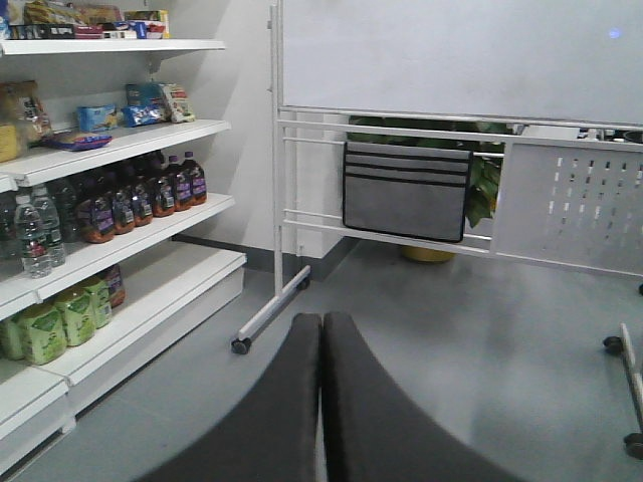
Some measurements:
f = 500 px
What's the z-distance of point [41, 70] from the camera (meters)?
1.391m
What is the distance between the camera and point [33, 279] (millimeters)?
1183mm
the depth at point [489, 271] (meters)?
2.373m
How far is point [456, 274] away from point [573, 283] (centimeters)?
51.4cm
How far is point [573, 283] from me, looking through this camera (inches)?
89.4in
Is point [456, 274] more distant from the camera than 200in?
no
